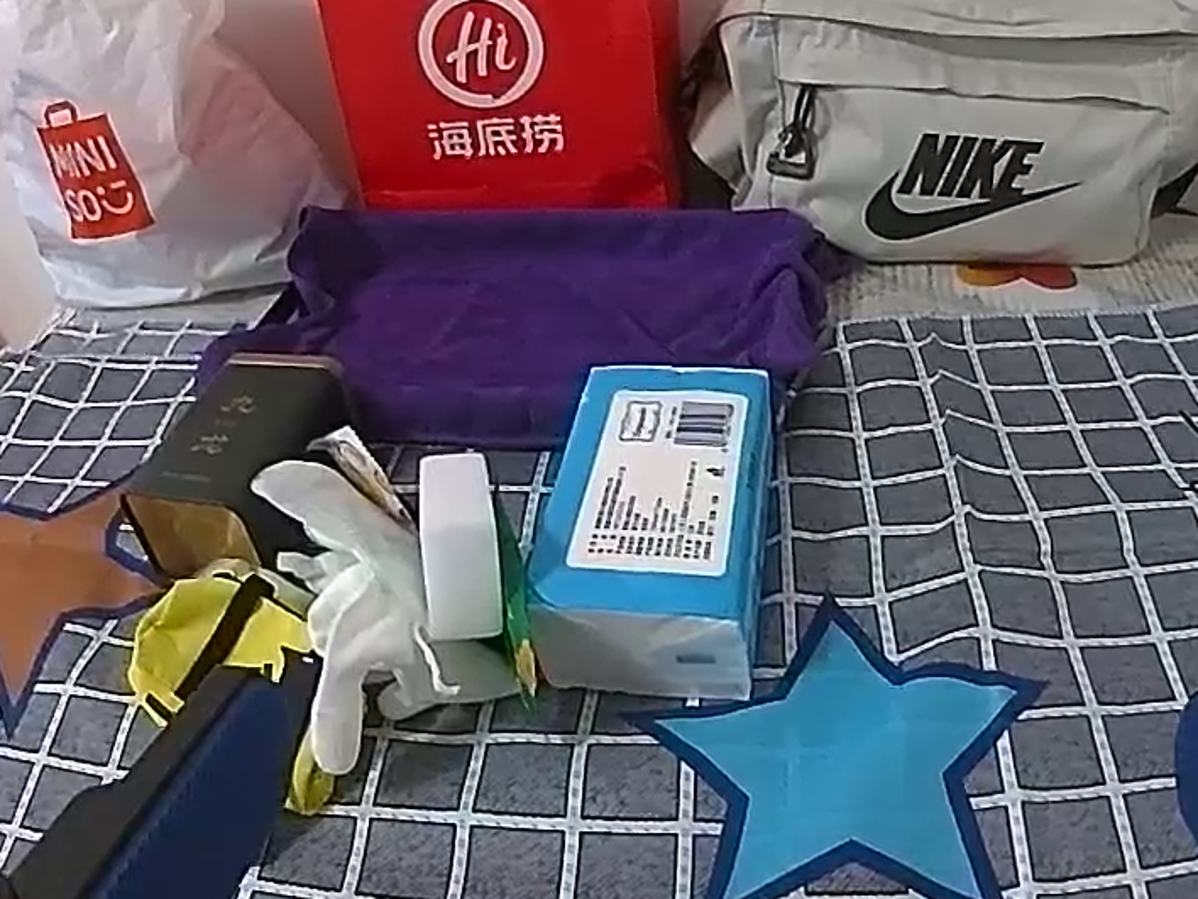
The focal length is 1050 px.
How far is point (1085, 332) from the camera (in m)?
0.63
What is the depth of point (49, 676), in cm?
41.9
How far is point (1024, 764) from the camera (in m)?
0.38
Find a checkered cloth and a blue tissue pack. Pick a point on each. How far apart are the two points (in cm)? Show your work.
Checkered cloth: at (1112, 508), depth ~ 49.7 cm
Blue tissue pack: at (642, 569), depth ~ 40.8 cm
Offset across the image ~ 22.6 cm
Depth offset = 49.7 - 40.8 = 8.9 cm
Distance = sqrt(offset across the image**2 + depth offset**2) = sqrt(22.6**2 + 8.9**2) = 24.3 cm
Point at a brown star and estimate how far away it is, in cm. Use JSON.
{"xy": [39, 569], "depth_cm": 47.8}
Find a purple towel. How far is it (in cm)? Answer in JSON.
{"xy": [462, 332], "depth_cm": 64.7}
